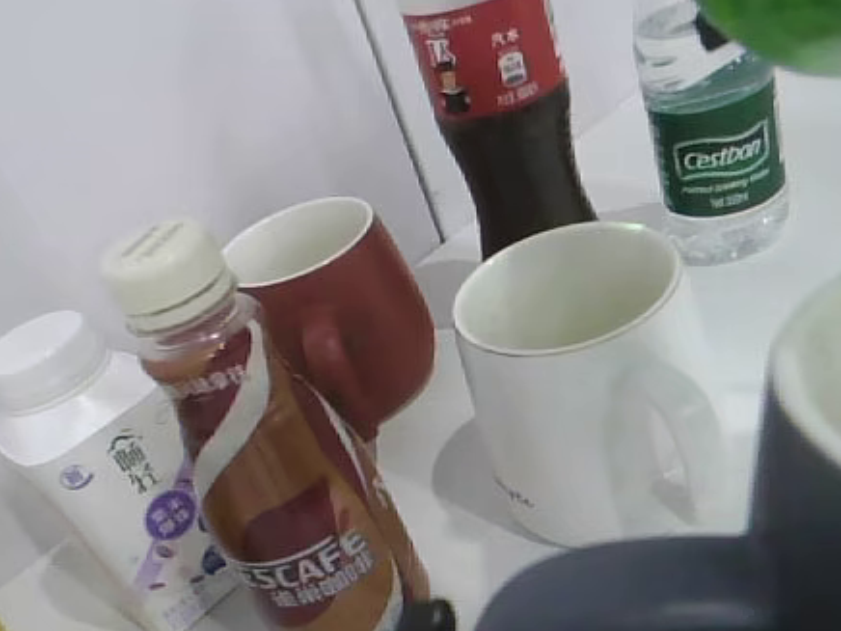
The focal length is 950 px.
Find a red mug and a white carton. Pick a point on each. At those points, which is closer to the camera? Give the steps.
Red mug: at (338, 305), depth ≈ 40.6 cm
White carton: at (97, 469), depth ≈ 33.2 cm
Compare the depths: 33.2 < 40.6
Closer to the camera: white carton
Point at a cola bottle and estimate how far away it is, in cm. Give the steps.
Position in the image: (502, 105)
Opposite edges: (439, 124), (567, 82)
Apparent size = √((567 − 439)² + (124 − 82)²) = 135 px
True size ≈ 5.8 cm
Distance = focal length × true size / apparent size = 950 × 5.8 / 135 = 40.8 cm
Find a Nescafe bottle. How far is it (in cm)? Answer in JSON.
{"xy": [276, 491], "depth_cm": 28.2}
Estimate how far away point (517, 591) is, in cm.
9.2
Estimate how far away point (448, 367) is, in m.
0.47
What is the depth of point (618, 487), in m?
0.32
